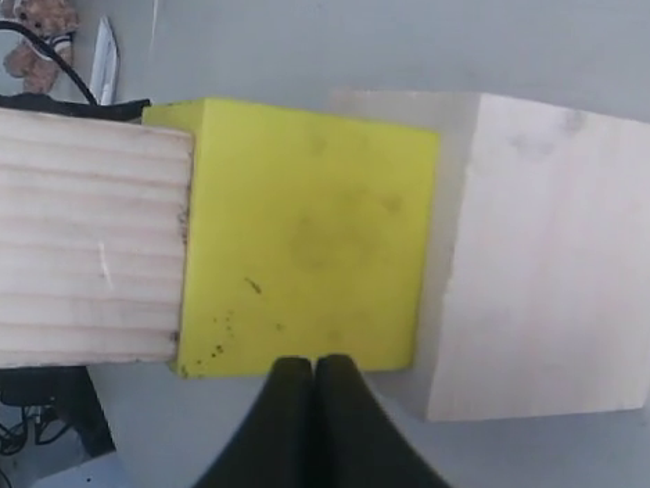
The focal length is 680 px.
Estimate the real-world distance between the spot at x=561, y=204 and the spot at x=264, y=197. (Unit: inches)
~3.1 inches
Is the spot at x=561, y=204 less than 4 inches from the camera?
no
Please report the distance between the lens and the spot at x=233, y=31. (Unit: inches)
~21.6 inches
